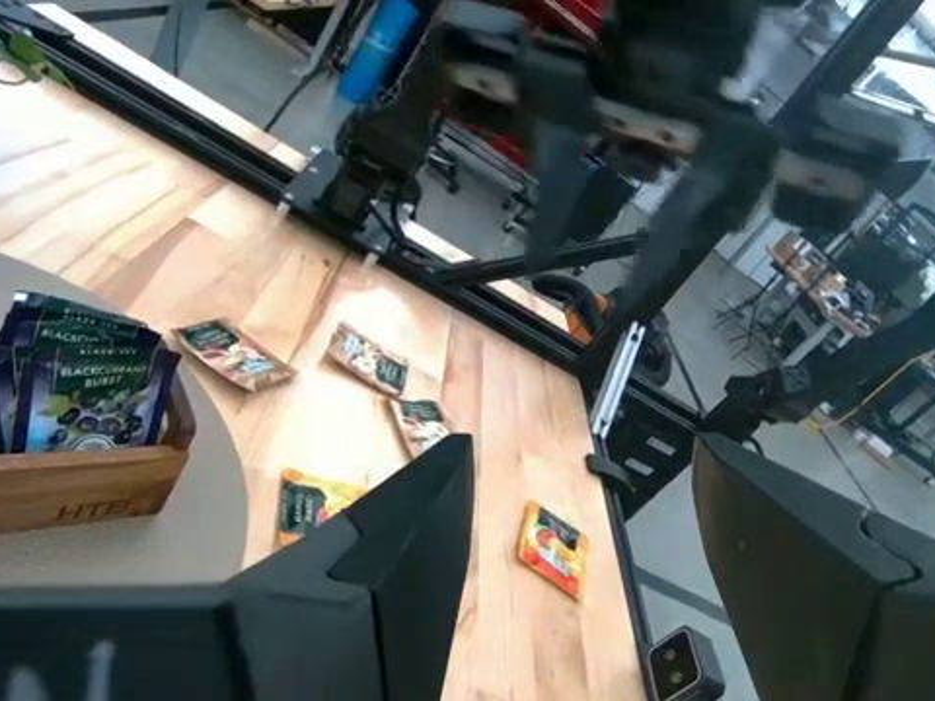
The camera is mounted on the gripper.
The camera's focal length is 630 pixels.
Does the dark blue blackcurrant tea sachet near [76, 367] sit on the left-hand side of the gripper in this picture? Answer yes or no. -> Yes
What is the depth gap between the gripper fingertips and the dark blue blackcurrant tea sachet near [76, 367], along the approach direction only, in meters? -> Roughly 0.172 m
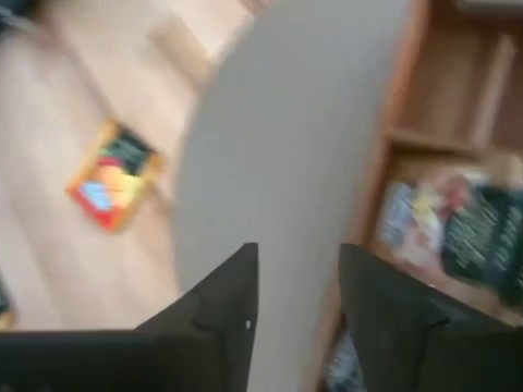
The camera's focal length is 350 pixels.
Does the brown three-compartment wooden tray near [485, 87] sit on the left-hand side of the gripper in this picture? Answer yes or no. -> No
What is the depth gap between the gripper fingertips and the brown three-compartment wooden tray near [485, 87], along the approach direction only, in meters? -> Roughly 0.112 m
